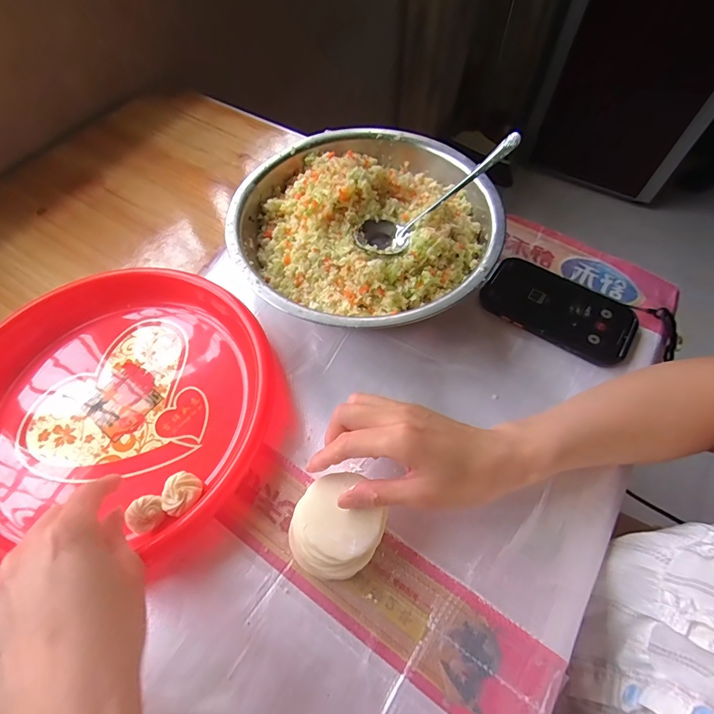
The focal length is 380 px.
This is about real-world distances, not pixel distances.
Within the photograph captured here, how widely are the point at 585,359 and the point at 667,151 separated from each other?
71.09 inches

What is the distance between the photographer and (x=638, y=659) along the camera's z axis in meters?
0.29

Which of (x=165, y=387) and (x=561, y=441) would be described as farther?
(x=165, y=387)

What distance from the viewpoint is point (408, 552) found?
0.31 m

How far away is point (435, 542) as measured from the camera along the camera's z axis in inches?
12.37

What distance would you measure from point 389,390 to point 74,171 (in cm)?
57.0

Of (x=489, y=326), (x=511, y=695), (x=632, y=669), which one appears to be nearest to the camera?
(x=511, y=695)

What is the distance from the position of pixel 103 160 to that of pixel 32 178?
9.8 cm

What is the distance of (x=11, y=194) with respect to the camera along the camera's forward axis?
540mm

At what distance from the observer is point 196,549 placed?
31.7cm

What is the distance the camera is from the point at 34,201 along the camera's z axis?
0.54m

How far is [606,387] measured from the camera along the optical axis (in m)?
0.33

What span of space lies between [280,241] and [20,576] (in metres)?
0.33

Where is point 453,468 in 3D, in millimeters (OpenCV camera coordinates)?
(65, 76, 261)

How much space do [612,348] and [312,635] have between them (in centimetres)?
37.6

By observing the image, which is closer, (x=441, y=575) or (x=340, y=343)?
(x=441, y=575)

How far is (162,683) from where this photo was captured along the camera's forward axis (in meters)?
0.27

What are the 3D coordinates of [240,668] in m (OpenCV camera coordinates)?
(-0.085, 0.225, 0.279)

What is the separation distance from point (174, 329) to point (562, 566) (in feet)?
1.40

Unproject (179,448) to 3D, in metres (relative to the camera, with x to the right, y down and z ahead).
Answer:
(-0.163, 0.084, 0.354)

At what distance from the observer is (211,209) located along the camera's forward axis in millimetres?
520

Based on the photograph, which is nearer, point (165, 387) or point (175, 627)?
point (175, 627)

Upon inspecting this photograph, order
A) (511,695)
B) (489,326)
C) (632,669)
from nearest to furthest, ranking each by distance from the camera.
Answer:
1. (511,695)
2. (632,669)
3. (489,326)
